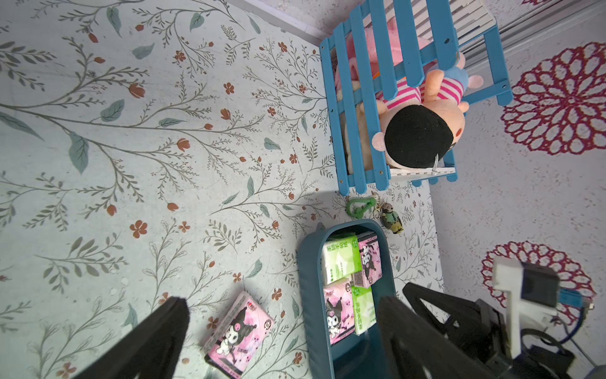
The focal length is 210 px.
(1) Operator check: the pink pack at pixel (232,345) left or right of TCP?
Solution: left
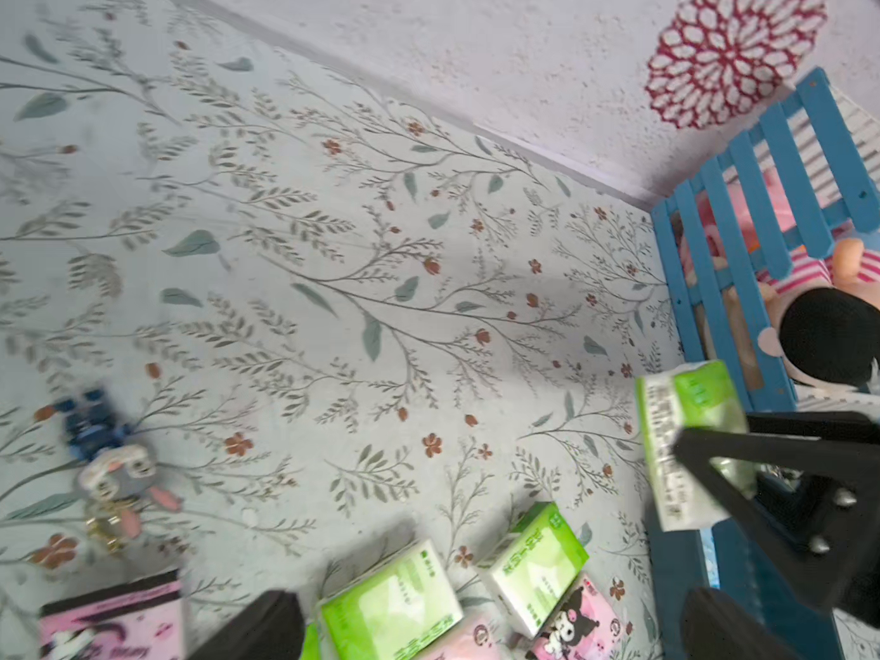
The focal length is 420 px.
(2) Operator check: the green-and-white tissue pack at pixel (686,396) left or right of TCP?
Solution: right
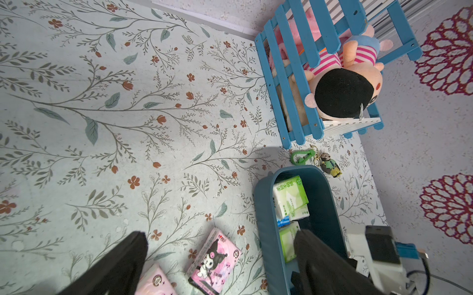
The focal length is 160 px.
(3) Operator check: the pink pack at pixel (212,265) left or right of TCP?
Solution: left
